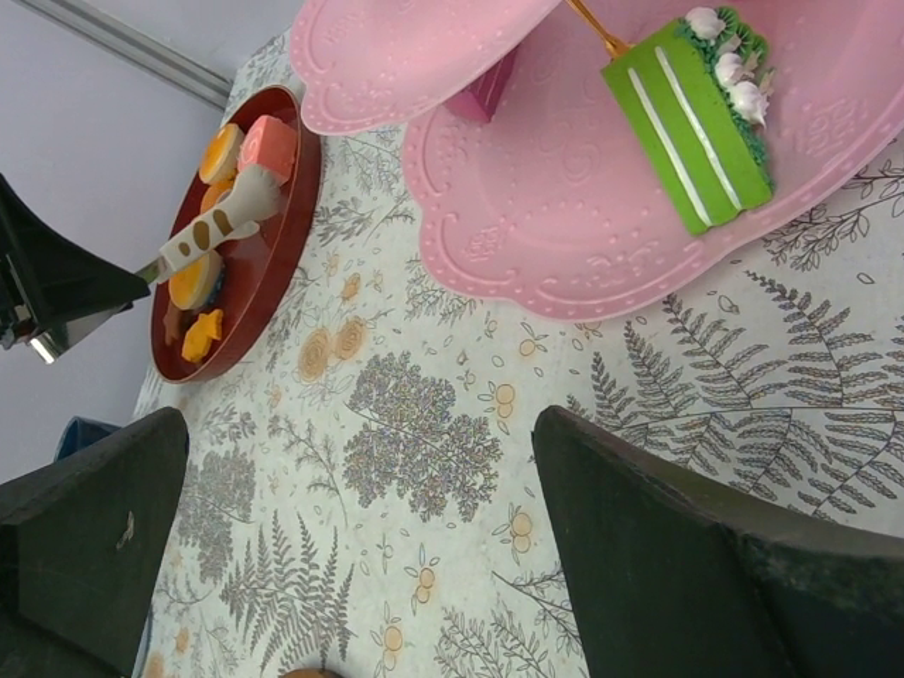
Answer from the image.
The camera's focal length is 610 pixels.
Question: To move the pink pastry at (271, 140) farther from the frame's centre, would a right or left pan of the camera help?
[1] left
[2] right
Answer: 2

Question: If this image were split down the middle into two tiles, which tile would hold the pink pastry, right or left?
[1] right
[2] left
Answer: 2

